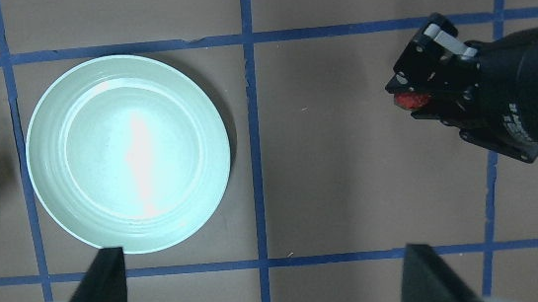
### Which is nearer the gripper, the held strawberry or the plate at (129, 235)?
The held strawberry

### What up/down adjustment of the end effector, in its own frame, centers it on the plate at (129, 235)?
12.0 cm down

